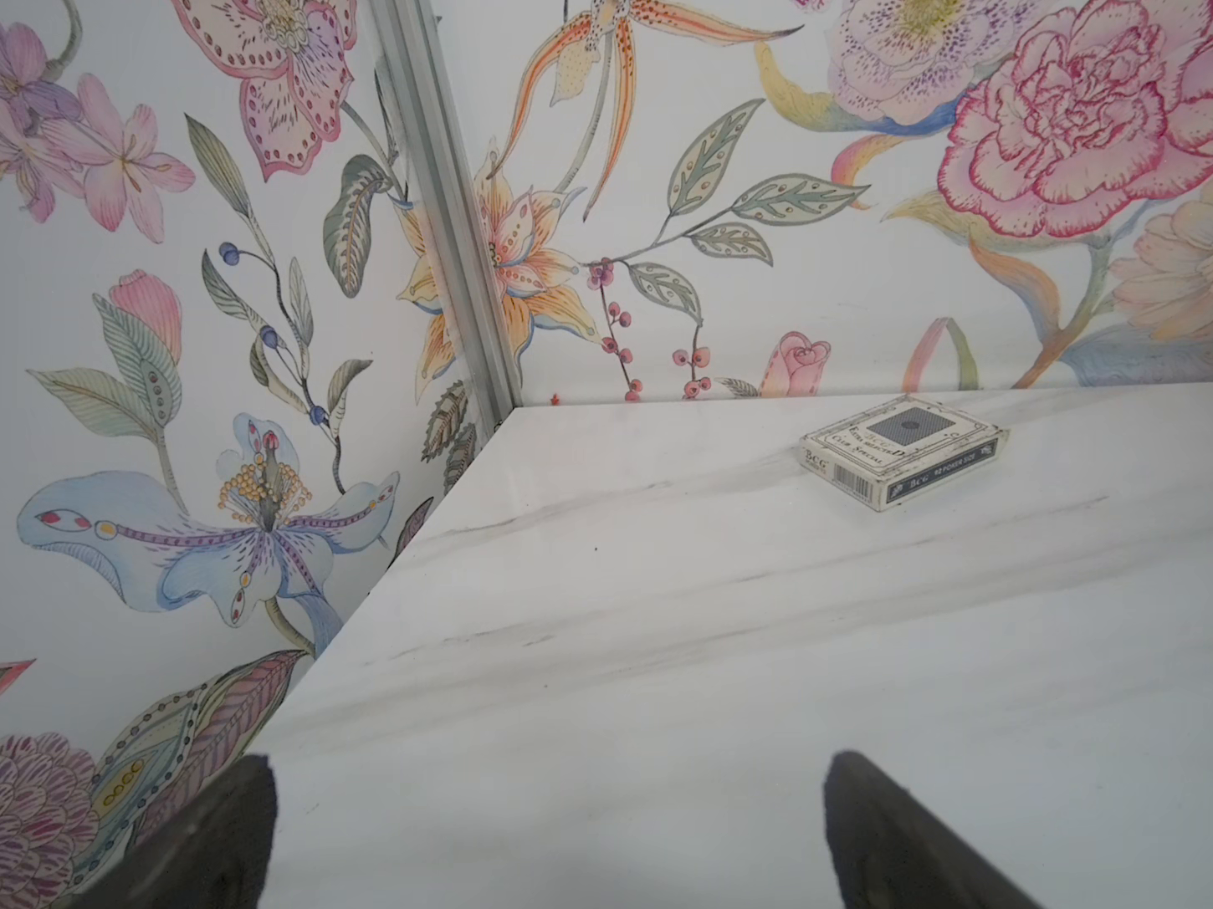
Input: From the camera, how far is the small card pack seen at column 905, row 450?
A) 32.9 centimeters B) 17.4 centimeters
Output: A)
Input: How far should the jaws open to grab the small card pack seen at column 905, row 450?
A) 5.5 centimeters B) 9.6 centimeters
Output: B)
